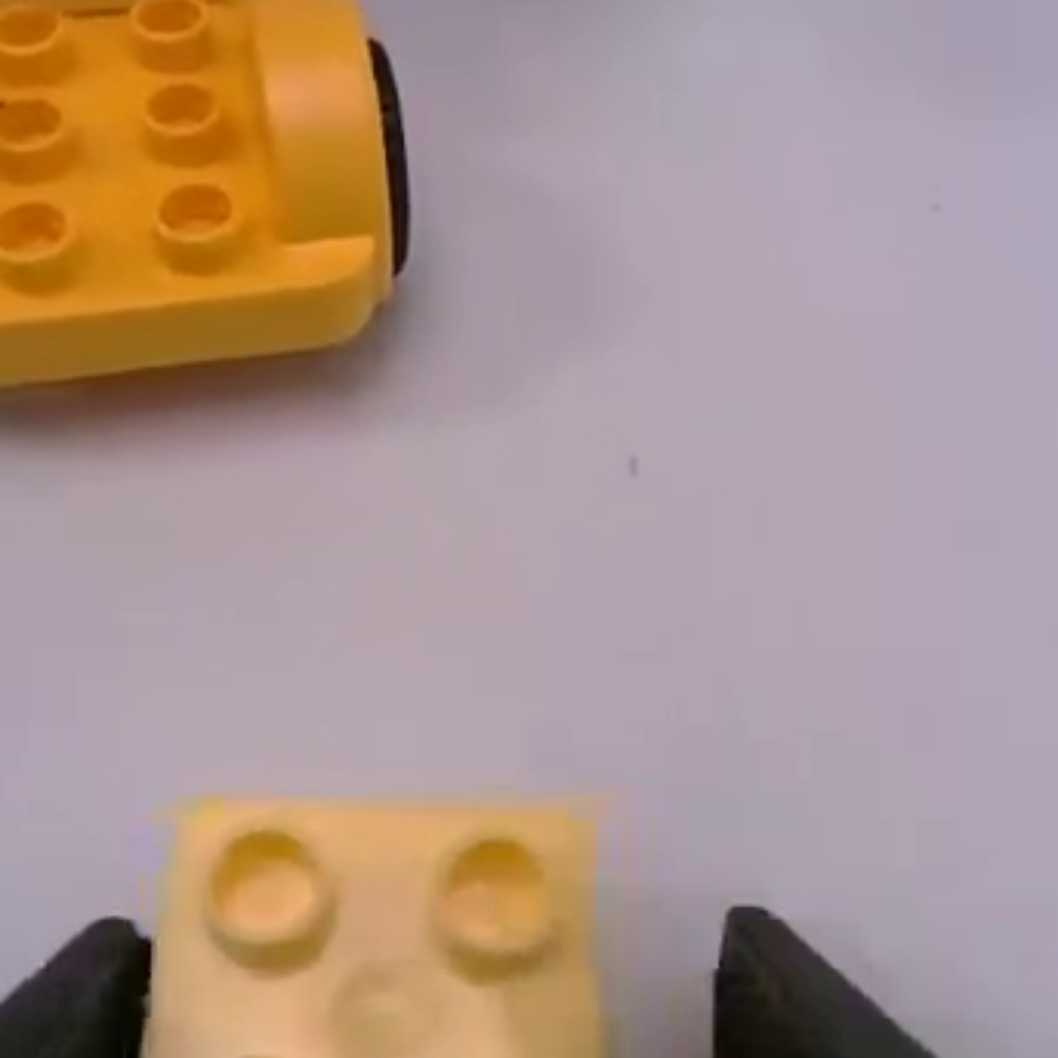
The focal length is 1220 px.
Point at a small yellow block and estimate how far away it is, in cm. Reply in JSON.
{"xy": [374, 1050], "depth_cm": 7.9}
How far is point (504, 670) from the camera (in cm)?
12.3
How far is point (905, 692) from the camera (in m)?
0.12
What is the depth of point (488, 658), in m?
0.12
